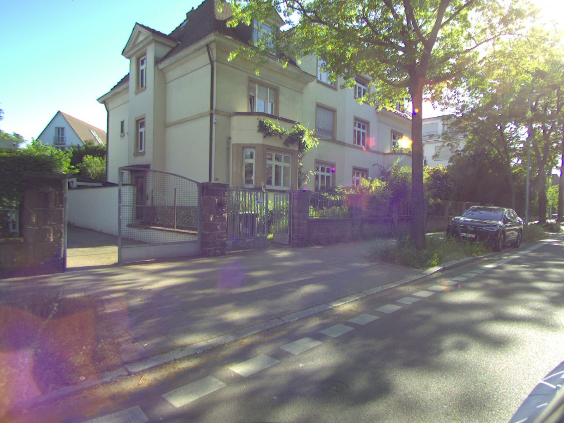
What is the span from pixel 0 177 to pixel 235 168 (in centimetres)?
943

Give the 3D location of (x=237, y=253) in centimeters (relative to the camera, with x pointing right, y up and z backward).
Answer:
(-117, -106, -926)

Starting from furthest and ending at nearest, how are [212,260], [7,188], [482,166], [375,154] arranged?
[482,166] → [375,154] → [212,260] → [7,188]

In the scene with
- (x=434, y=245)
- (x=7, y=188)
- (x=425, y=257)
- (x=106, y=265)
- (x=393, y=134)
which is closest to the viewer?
(x=7, y=188)

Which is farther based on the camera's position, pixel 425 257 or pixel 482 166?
pixel 482 166

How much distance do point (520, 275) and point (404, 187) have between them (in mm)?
8680

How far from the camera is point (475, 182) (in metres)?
29.0

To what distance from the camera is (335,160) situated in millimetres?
21273

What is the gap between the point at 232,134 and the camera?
15328 mm

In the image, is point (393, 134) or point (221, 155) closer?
point (221, 155)

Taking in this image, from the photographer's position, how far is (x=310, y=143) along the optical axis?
1941 cm

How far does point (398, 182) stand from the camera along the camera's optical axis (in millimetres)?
16657

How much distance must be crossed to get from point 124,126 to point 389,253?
18290mm

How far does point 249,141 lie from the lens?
49.8 ft

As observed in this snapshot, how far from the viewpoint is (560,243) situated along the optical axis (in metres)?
15.9

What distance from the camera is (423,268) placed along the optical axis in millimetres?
8579

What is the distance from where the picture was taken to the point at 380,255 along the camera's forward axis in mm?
9614

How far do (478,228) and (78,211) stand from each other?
17.0 meters

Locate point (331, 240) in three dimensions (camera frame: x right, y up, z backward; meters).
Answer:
(1.77, -1.01, -12.52)

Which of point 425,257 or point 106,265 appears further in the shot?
point 425,257

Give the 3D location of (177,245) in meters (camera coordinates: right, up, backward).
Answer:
(-2.51, -0.79, -8.32)

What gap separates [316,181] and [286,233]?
12372 mm

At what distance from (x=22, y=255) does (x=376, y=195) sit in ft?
40.6
